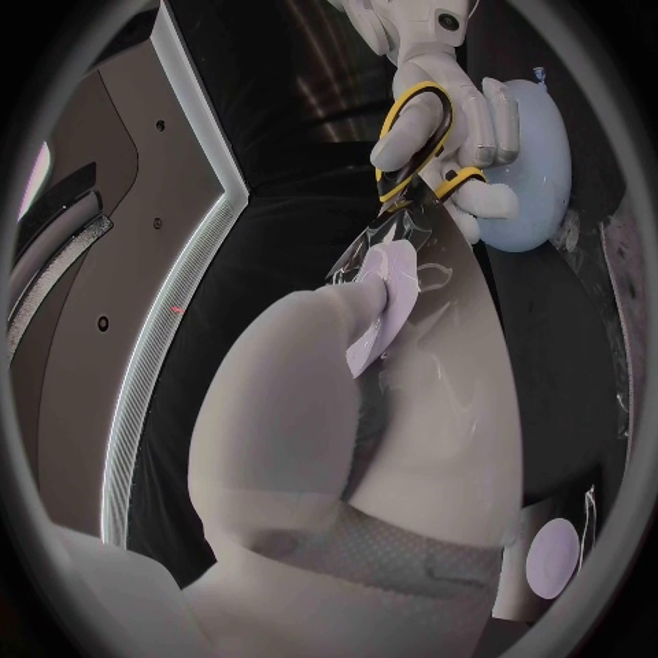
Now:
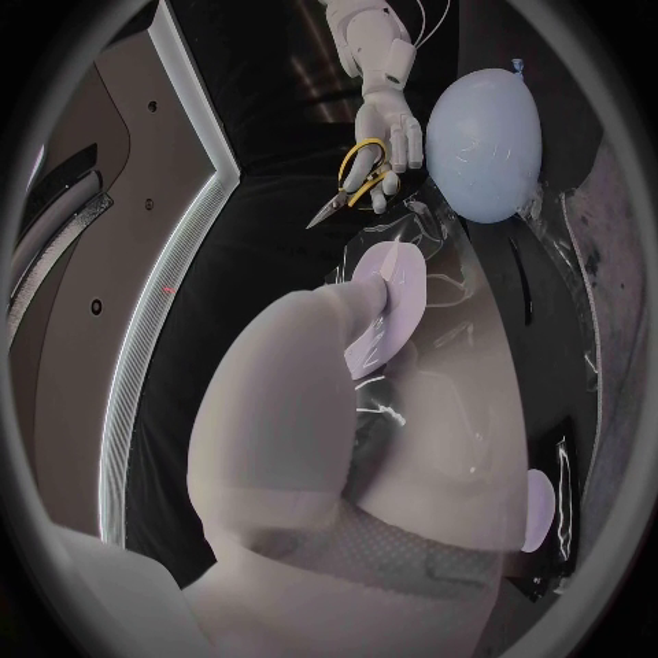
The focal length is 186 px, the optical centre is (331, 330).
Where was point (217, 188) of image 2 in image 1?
[225, 209]
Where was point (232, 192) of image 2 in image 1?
[240, 213]
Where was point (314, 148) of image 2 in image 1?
[322, 168]
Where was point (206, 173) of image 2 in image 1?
[214, 193]
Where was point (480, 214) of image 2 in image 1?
[510, 243]
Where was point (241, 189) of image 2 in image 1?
[250, 210]
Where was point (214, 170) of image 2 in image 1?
[223, 191]
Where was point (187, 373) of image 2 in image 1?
[193, 396]
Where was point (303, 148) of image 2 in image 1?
[311, 168]
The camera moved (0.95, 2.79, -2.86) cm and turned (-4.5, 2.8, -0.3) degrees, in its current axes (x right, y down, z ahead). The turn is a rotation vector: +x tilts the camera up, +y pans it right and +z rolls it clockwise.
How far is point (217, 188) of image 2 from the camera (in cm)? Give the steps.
Match in image 1: (225, 209)
Lens distortion: too large to triangulate
Depth by eye: about 120.8 cm
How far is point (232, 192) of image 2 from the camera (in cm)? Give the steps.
Match in image 1: (240, 213)
Lens distortion: too large to triangulate
Depth by eye: about 133.0 cm
